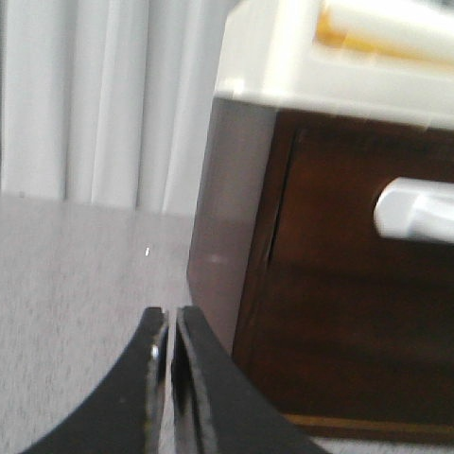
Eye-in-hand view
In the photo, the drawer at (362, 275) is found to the right of the gripper.
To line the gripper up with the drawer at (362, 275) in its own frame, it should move 11.9cm to the right and 6.9cm down.
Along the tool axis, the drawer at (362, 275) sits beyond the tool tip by 15.9cm.
